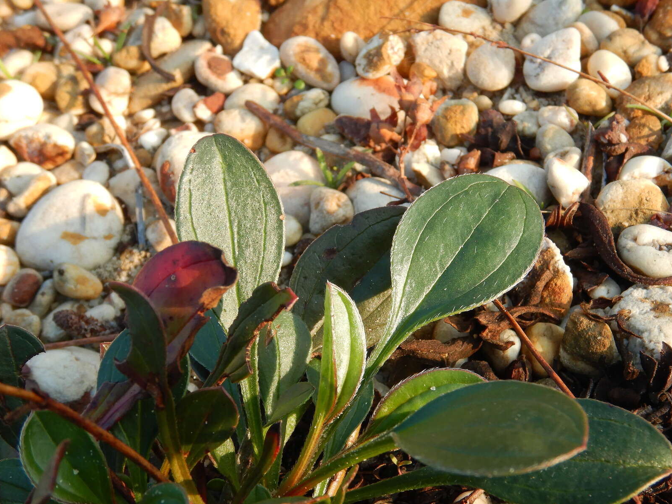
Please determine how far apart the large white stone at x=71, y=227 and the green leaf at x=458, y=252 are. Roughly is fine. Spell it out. Eleven centimetres.
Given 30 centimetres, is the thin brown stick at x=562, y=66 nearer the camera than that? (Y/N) Y.
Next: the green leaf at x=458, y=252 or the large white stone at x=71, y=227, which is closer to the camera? The green leaf.
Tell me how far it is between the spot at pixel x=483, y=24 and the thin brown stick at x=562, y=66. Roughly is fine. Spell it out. Three centimetres.
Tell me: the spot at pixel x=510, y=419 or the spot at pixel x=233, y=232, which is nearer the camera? The spot at pixel x=510, y=419.
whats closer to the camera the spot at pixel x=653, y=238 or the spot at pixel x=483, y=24 The spot at pixel x=653, y=238.
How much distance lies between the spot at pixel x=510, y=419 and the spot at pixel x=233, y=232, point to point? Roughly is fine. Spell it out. Seven centimetres.
